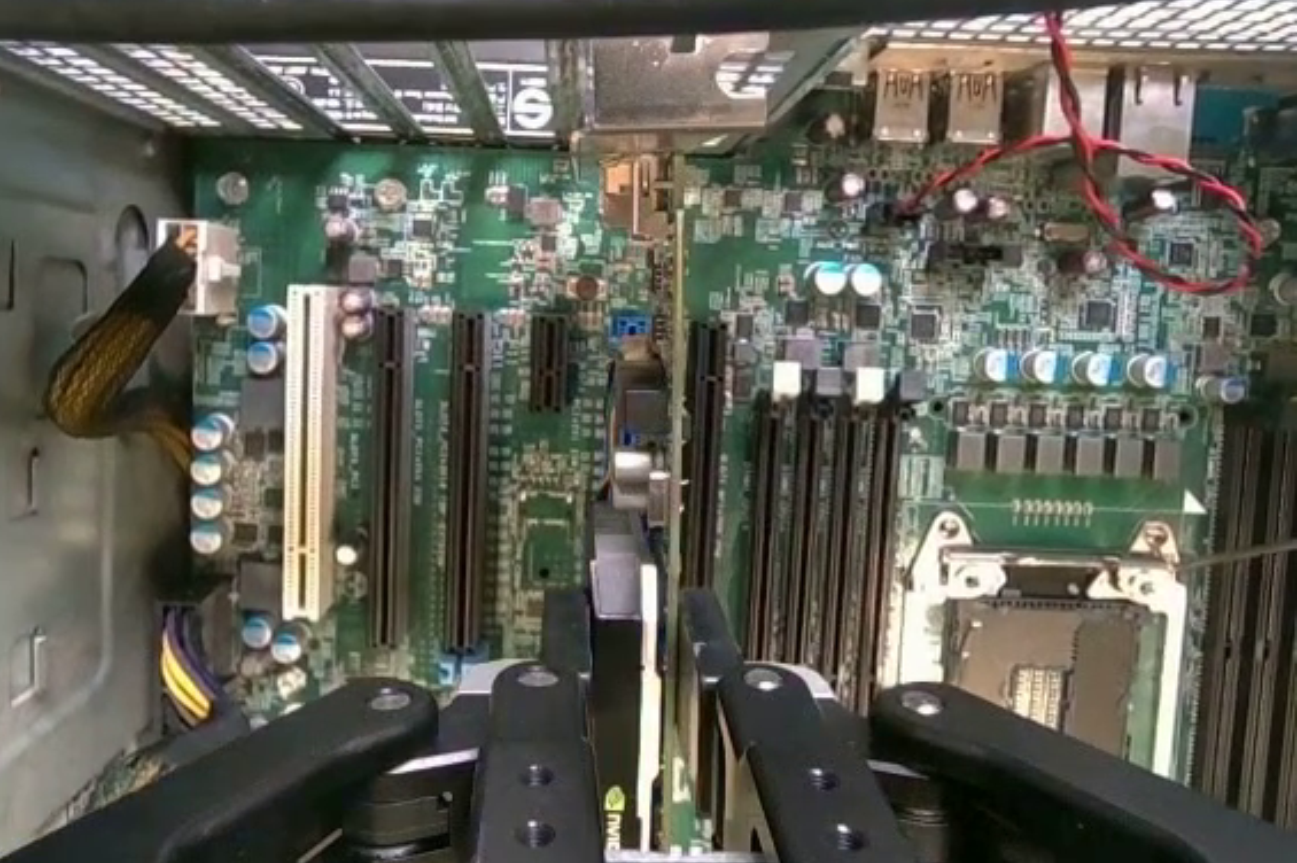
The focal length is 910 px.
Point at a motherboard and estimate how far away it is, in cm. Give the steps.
Pixel: (926, 439)
Opposite edges: (193, 491), (1249, 491)
Apparent size = 1249 - 193 = 1056 px
Actual size ~ 27.7 cm
Distance = focal length * actual size / apparent size = 910 * 27.7 / 1056 = 23.9 cm
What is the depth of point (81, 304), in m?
0.202
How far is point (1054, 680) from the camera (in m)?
0.242
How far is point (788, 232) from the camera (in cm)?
23.6
